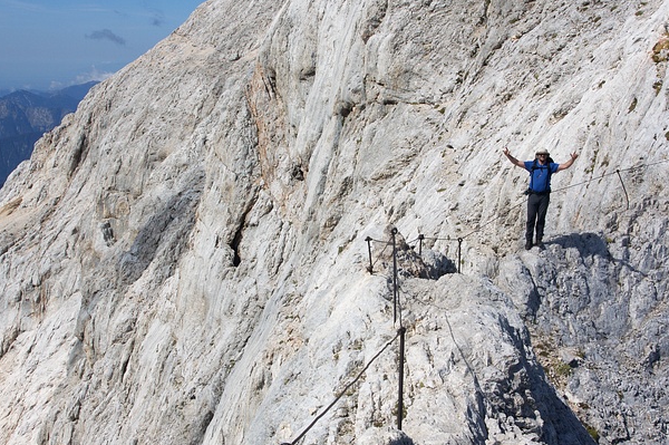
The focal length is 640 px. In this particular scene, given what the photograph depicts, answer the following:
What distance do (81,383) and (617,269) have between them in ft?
103

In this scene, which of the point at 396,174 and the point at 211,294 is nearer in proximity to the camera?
the point at 396,174

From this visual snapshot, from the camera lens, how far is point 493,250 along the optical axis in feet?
40.3

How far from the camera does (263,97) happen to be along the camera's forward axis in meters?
30.5

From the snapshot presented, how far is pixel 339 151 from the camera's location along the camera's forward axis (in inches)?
917

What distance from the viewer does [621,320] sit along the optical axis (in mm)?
9836

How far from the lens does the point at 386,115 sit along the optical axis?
2182 centimetres

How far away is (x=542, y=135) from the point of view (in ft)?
47.2

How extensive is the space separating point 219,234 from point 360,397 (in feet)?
74.7

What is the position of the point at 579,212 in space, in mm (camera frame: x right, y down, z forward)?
(4404, -180, 11411)

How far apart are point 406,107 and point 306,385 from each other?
44.7ft

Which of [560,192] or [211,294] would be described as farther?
[211,294]

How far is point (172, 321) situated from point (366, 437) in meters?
25.5

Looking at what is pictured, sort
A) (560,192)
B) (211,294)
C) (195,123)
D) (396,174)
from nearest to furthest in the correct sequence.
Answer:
(560,192) < (396,174) < (211,294) < (195,123)

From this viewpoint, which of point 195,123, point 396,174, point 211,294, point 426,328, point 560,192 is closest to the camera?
point 426,328

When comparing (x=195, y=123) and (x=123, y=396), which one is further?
(x=195, y=123)

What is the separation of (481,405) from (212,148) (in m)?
29.0

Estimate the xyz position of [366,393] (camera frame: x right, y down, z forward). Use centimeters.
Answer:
(41, 220, 814)

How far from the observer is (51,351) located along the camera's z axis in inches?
1637

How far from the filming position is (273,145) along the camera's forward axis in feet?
96.8

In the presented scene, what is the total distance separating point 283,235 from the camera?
1064 inches

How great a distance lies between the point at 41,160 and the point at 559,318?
56.9 metres

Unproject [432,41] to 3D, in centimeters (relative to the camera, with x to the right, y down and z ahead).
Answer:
(325, -600, 2134)
